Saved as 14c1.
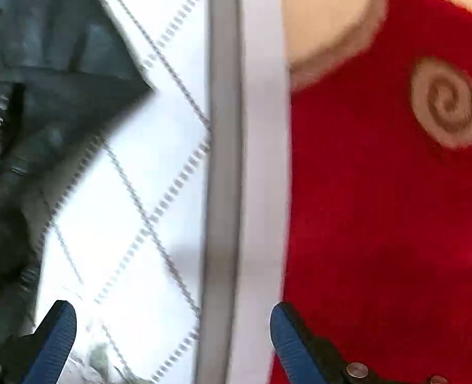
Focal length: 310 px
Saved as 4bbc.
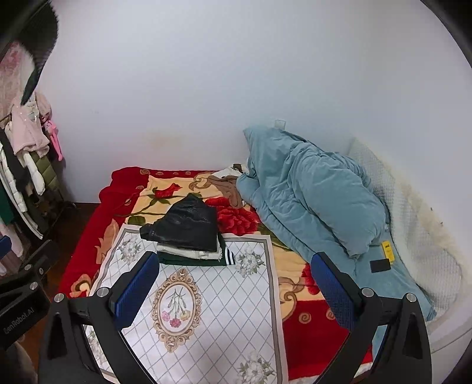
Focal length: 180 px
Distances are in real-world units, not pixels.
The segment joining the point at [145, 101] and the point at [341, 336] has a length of 185.4 cm.
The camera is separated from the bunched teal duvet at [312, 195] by 91.7 cm.
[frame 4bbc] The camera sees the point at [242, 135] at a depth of 133.8 cm.
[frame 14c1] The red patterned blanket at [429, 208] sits 17.9 cm from the camera.
